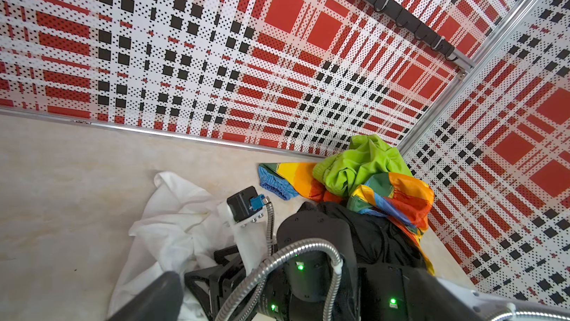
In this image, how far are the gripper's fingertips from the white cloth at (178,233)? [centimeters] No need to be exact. The fingertips are 34 cm from the white cloth.
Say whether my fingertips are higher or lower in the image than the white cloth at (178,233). In the image, the fingertips appear lower than the white cloth at (178,233).
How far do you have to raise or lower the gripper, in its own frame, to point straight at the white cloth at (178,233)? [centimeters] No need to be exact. It's 19 cm down.
